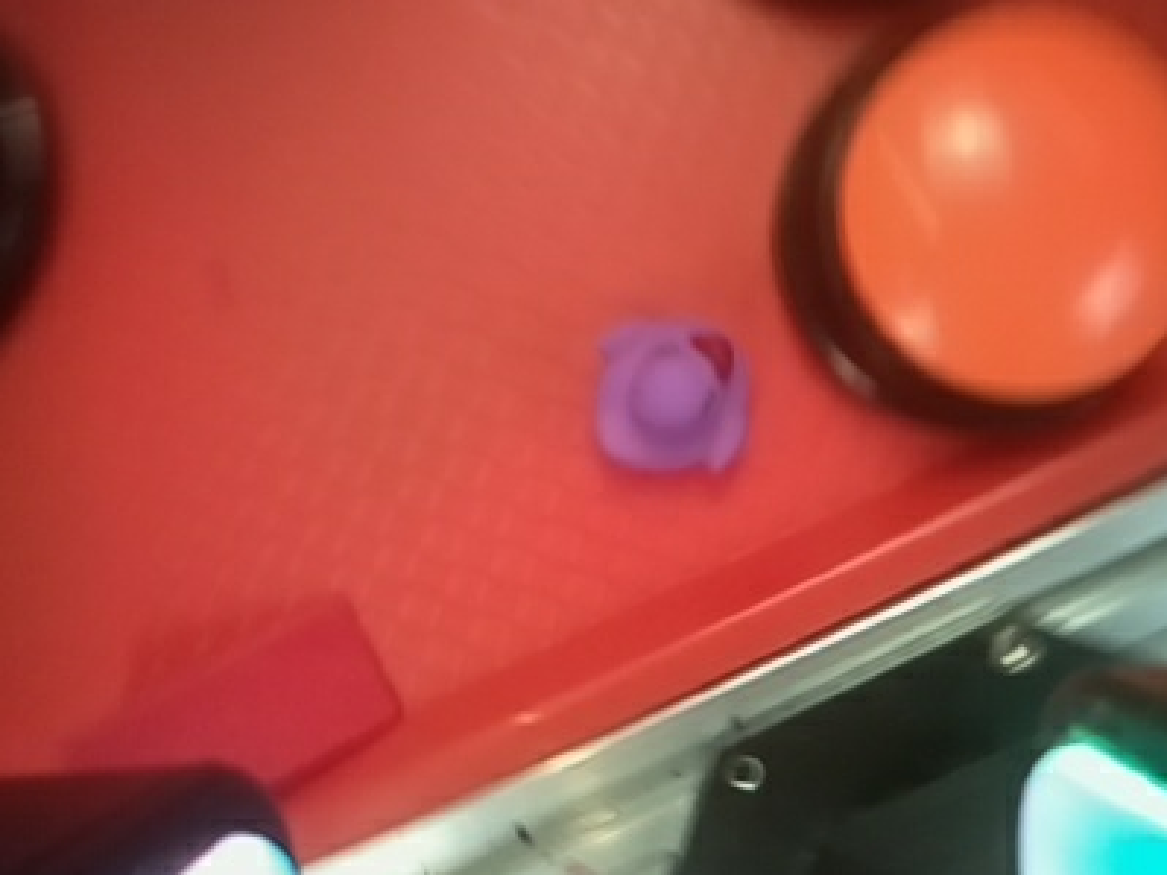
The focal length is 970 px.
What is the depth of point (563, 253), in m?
0.211
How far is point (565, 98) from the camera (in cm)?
21.0
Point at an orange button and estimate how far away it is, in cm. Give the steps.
Position in the image: (1028, 168)
Edges: (1026, 7), (1026, 402)
Apparent size = 402 - 7 = 395 px
Real size ~ 7.4 cm
Depth = focal length * real size / apparent size = 970 * 7.4 / 395 = 18.2 cm
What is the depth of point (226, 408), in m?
0.212
